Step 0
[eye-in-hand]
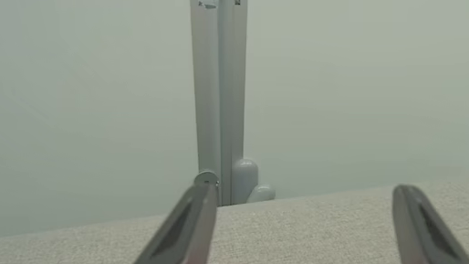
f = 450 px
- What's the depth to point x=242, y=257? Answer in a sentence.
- The range from the camera to point x=242, y=257 is 0.291 meters.
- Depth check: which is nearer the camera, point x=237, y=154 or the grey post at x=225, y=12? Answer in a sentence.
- Between point x=237, y=154 and the grey post at x=225, y=12, the one closer to the camera is the grey post at x=225, y=12.
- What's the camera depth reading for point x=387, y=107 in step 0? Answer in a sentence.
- Point x=387, y=107 in step 0 sits 0.695 meters from the camera.
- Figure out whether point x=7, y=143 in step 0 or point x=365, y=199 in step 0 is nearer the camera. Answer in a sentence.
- Of point x=365, y=199 in step 0 and point x=7, y=143 in step 0, the lower depth value goes to point x=365, y=199 in step 0.
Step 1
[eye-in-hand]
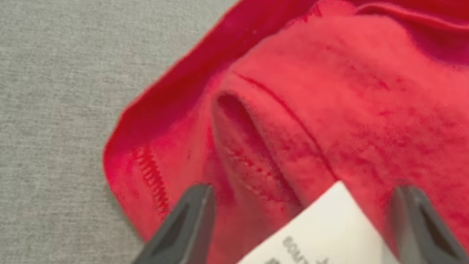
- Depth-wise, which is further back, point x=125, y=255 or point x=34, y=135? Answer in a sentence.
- Ranking point x=125, y=255 and point x=34, y=135 by depth, the farther comes out as point x=34, y=135.
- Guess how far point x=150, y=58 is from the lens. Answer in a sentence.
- In camera coordinates, point x=150, y=58 has a depth of 0.223 meters.
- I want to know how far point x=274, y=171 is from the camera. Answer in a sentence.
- The distance between the camera and point x=274, y=171 comes out to 0.099 meters.
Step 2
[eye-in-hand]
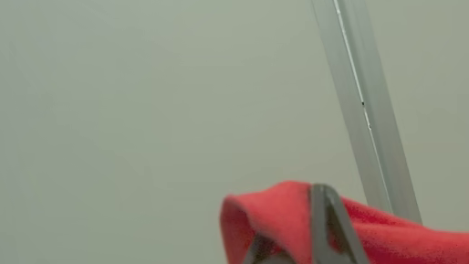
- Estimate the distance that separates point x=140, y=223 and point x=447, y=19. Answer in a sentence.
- The direct distance between point x=140, y=223 and point x=447, y=19 works out to 0.489 meters.
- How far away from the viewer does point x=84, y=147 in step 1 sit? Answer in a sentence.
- Along the camera's viewing axis, point x=84, y=147 in step 1 is 0.171 meters out.
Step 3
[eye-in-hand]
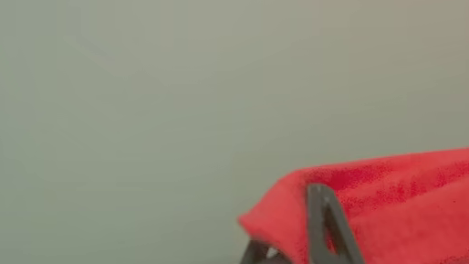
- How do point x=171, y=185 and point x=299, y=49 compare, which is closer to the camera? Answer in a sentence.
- Looking at point x=171, y=185 and point x=299, y=49, the camera sits closer to point x=299, y=49.
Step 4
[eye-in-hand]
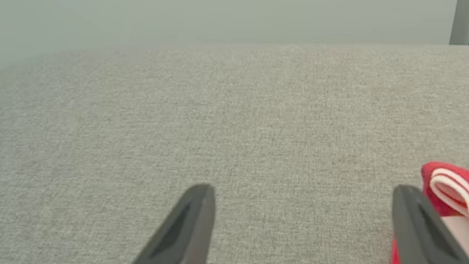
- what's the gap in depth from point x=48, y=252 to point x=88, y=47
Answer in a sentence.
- Along the optical axis, point x=88, y=47 lies beyond point x=48, y=252 by 0.594 meters.
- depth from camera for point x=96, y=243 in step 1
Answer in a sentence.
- Point x=96, y=243 in step 1 sits 0.141 meters from the camera.
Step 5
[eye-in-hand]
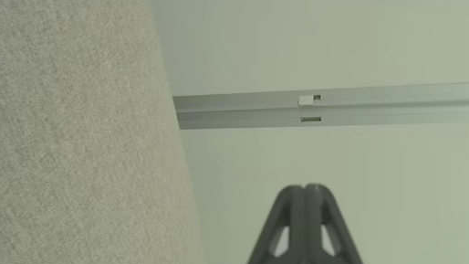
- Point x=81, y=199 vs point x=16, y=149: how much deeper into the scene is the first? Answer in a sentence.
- The offset in depth of point x=81, y=199 relative to point x=16, y=149 is 0.050 meters.
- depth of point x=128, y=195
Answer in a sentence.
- Judging by eye, point x=128, y=195 is 0.321 meters from the camera.
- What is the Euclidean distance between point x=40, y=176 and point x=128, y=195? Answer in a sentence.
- Point x=40, y=176 and point x=128, y=195 sit about 0.097 meters from each other.
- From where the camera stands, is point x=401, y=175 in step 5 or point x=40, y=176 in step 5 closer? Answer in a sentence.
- Point x=401, y=175 in step 5 and point x=40, y=176 in step 5 differ in depth, and the closer of them is point x=40, y=176 in step 5.
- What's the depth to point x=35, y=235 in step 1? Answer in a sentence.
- The camera sees point x=35, y=235 in step 1 at a depth of 0.140 meters.
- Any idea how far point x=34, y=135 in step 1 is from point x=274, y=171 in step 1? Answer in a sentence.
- A straight line from point x=34, y=135 in step 1 to point x=274, y=171 in step 1 would be 0.109 meters long.
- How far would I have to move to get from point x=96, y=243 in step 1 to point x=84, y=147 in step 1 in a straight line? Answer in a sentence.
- The estimated distance from point x=84, y=147 in step 1 to point x=96, y=243 in step 1 is 0.043 meters.
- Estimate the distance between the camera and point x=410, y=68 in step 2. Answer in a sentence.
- The picture puts point x=410, y=68 in step 2 at a depth of 0.588 meters.
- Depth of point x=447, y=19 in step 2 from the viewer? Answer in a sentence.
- The scene depth at point x=447, y=19 in step 2 is 0.586 meters.
